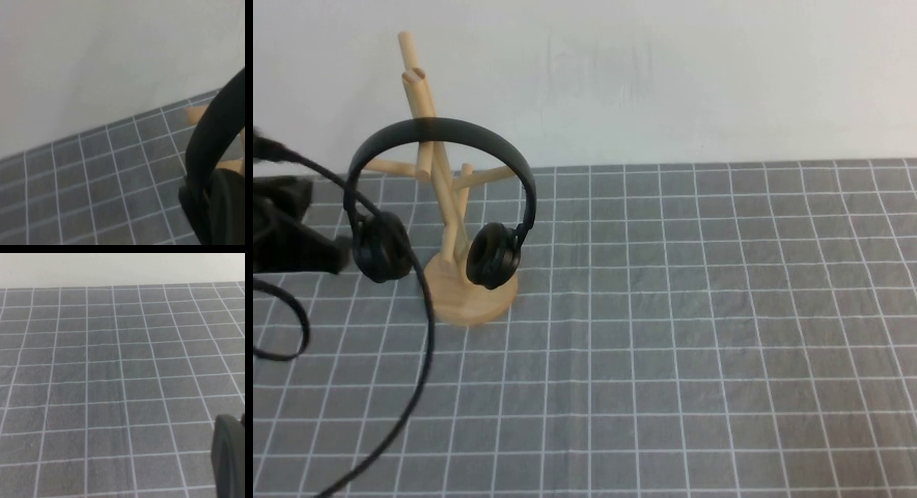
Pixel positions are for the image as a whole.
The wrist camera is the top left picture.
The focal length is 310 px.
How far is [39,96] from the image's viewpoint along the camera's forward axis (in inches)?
18.58

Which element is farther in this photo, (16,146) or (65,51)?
(16,146)

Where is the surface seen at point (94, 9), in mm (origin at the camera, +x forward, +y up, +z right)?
(392, 141, -35)

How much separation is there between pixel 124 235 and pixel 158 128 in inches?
7.34

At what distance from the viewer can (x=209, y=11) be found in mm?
429

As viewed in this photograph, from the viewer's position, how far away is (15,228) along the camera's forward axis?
0.478 metres

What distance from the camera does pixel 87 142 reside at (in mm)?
546

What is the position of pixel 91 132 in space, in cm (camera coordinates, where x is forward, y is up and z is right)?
(55.5, -1.9, -5.6)

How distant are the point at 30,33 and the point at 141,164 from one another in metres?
0.251

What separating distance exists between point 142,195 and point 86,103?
0.563 ft

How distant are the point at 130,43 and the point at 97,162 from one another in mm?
201

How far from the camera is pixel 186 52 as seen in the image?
47.2 cm

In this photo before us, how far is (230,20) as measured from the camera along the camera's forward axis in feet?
1.470

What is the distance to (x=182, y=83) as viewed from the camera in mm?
518

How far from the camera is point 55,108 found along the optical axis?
49.8cm
